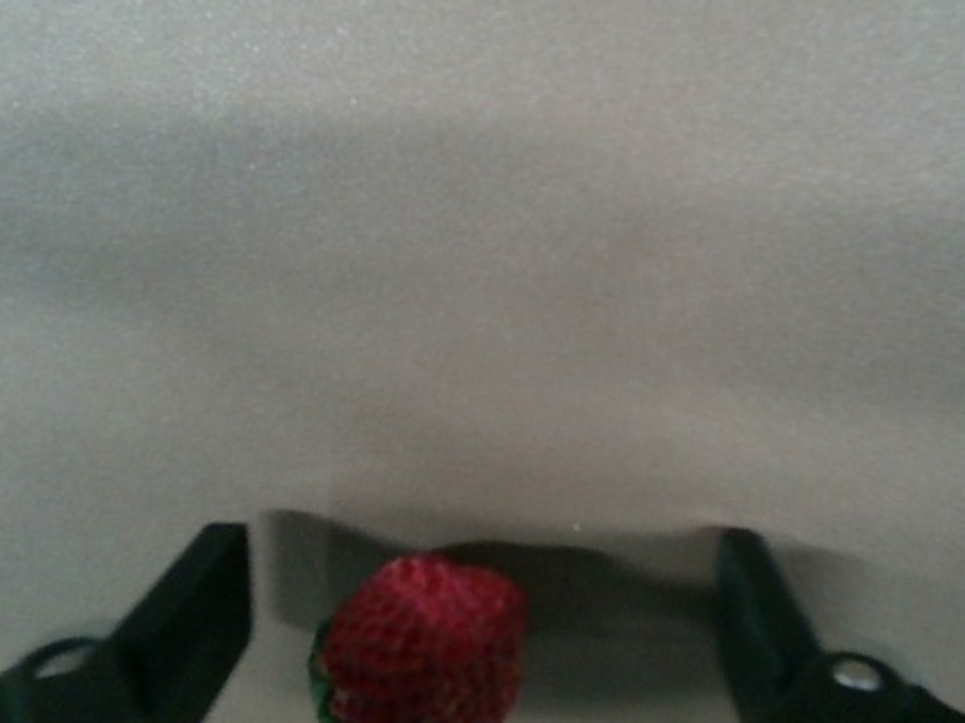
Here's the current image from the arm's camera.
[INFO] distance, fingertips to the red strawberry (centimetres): 4.2
